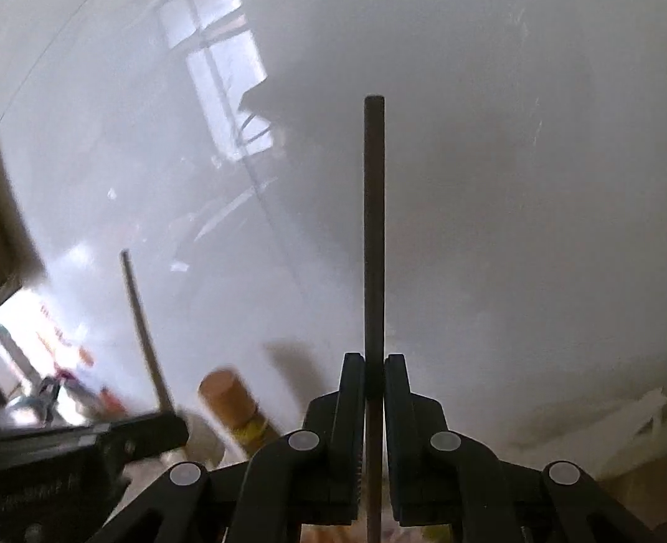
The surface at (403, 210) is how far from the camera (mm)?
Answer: Roughly 184 millimeters.
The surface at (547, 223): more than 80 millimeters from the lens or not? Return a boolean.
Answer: true
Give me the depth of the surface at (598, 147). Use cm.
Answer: That's 13.3 centimeters.
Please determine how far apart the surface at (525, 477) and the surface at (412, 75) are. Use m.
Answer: They're about 0.153 meters apart.
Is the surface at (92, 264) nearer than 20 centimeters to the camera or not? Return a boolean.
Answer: false
